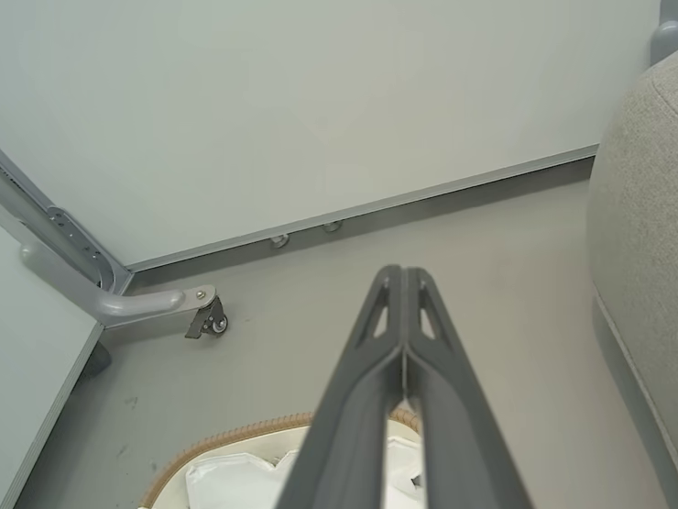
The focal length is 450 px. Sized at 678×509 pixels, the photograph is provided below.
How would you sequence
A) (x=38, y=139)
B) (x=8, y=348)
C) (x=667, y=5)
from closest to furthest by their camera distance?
1. (x=667, y=5)
2. (x=8, y=348)
3. (x=38, y=139)

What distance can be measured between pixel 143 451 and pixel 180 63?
0.541 meters

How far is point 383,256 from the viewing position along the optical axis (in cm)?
75.4

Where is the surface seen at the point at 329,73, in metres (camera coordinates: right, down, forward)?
(-0.012, -0.240, 0.595)

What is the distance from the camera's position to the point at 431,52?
56.2cm

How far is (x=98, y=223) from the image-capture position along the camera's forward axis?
814 mm

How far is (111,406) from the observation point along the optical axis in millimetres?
762

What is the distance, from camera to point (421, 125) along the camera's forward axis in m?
0.635

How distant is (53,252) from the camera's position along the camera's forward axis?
28.01 inches

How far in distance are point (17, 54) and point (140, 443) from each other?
55.7 centimetres

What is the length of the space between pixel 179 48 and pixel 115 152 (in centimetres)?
20.9

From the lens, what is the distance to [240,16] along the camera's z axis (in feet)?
1.814

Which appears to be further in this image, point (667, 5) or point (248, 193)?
point (248, 193)

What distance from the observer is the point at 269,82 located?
2.002 ft

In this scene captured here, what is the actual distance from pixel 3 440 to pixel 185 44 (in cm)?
55.5

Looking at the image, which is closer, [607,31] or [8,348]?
[607,31]

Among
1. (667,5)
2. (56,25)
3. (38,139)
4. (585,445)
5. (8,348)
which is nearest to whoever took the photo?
(585,445)

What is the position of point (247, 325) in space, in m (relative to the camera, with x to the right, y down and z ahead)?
(-0.149, 0.117, 0.769)

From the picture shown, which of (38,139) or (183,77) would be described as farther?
(38,139)

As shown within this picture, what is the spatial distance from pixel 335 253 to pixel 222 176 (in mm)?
230

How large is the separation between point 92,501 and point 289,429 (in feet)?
1.304

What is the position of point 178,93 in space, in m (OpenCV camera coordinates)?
(-0.219, -0.221, 0.632)

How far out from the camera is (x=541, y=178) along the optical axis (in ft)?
2.412
